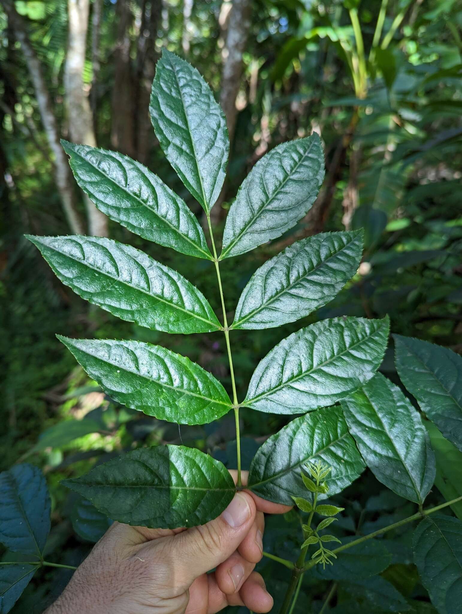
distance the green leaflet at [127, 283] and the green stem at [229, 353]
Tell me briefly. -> Estimated: 3.9 inches.
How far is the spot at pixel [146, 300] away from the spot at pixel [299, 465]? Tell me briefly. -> Somewhere around 6.8 inches.
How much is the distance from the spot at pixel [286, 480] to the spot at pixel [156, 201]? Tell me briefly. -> 9.4 inches
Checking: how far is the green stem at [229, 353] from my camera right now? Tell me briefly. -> Somewhere near 15.4 inches.
